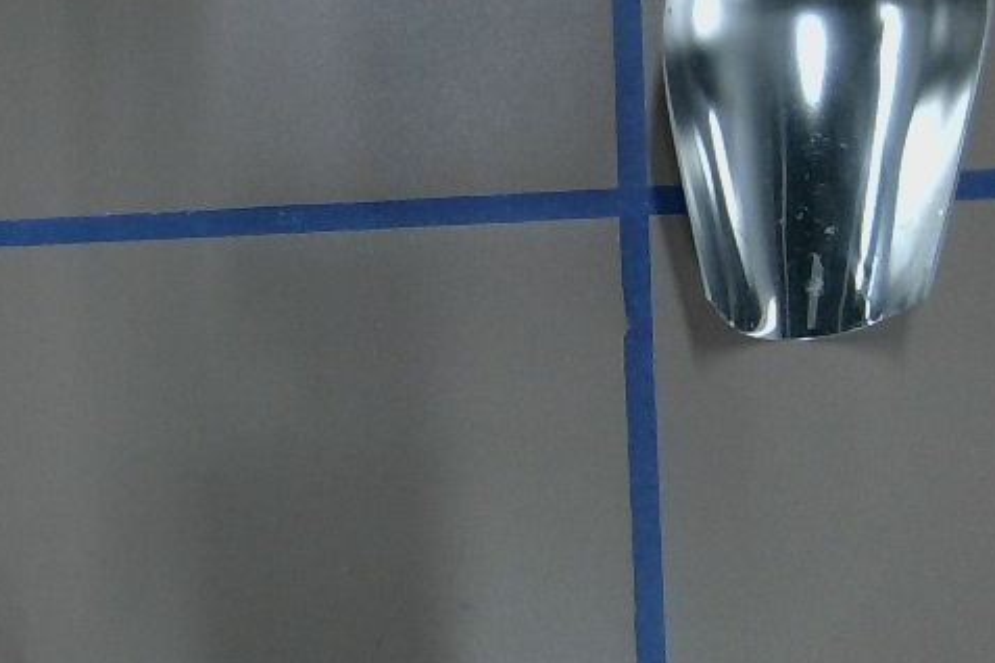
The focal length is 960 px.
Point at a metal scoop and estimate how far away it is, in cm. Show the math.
Location: (829, 11)
Opposite edges: (668, 94), (973, 94)
Apparent size = 973 - 668 = 305 px
Actual size ≈ 9.4 cm
Depth = focal length * actual size / apparent size = 960 * 9.4 / 305 = 29.6 cm
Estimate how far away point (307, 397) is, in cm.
34.6
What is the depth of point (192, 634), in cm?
34.7
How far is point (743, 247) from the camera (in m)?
0.32
